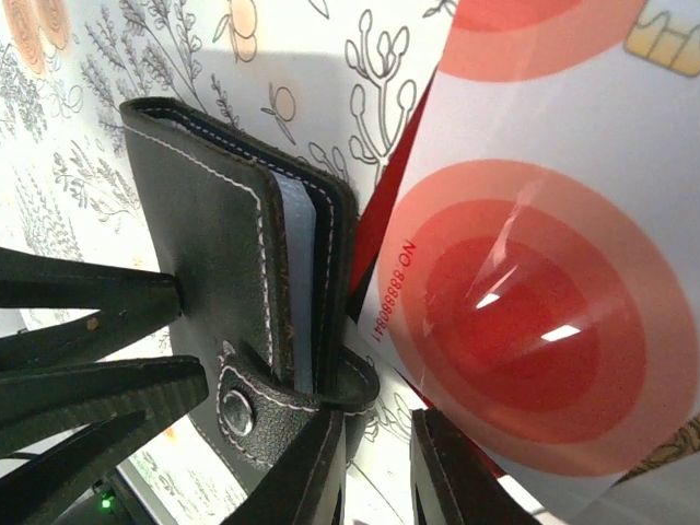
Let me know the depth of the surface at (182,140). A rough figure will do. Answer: 10 cm
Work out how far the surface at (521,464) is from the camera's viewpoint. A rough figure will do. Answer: 8 cm
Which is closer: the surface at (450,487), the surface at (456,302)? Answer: the surface at (450,487)
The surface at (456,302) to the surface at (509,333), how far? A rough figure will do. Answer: 1 cm
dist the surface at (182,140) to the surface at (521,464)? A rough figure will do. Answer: 9 cm
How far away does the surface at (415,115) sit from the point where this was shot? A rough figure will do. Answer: 8 cm
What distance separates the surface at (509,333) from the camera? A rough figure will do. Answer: 8 cm
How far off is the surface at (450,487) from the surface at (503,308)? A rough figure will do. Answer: 3 cm
